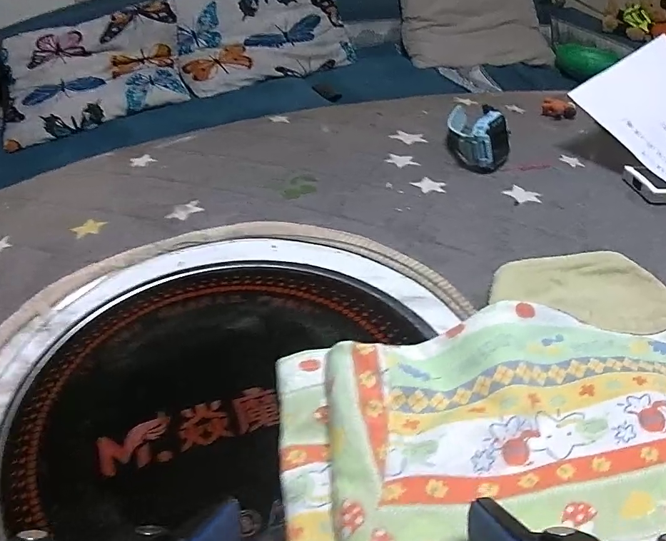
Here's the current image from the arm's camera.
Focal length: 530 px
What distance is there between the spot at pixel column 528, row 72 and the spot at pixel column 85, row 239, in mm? 1838
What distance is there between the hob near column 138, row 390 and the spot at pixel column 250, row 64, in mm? 1602
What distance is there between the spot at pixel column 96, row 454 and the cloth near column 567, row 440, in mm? 209
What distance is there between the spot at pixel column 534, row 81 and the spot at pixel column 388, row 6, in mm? 627
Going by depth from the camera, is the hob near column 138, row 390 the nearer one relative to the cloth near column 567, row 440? no
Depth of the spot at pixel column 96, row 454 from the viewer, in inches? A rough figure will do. 9
